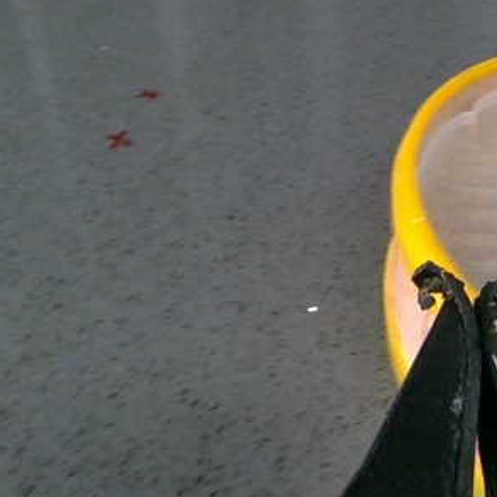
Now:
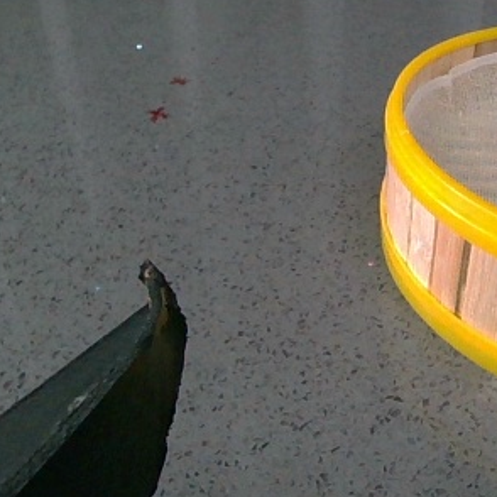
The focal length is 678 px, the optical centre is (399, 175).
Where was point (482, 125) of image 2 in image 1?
out of view
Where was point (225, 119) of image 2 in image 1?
[200, 147]
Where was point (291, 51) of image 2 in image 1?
[283, 54]
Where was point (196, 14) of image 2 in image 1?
[176, 4]
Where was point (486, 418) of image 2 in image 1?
out of view
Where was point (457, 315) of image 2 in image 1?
hidden
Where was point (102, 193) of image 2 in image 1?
[39, 255]
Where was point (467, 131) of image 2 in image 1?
[495, 184]
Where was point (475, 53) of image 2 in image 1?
out of view
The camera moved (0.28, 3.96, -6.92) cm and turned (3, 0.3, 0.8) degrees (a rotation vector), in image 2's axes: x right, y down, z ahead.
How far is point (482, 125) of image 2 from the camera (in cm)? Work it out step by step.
Match in image 1: out of view, so can't triangulate
Depth ≈ 34.6 cm
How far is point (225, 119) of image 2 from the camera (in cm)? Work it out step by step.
Match in image 1: (200, 147)
Lens distortion: small
Without the rotation = (200, 147) rotated by (-3, -0.3, -0.8) degrees = (196, 185)
Parallax in y = 185 - 119 = 66 px
Pixels from centre = 185 - 175 = 10 px
Depth = (focal length · move down - pixels from centre · move ahead) / parallax = (678 · 3.96 - 10 · (-6.92)) / 66 = (2684.88 - (-69.2)) / 66 = 2754.08 / 66 = 41.7 cm
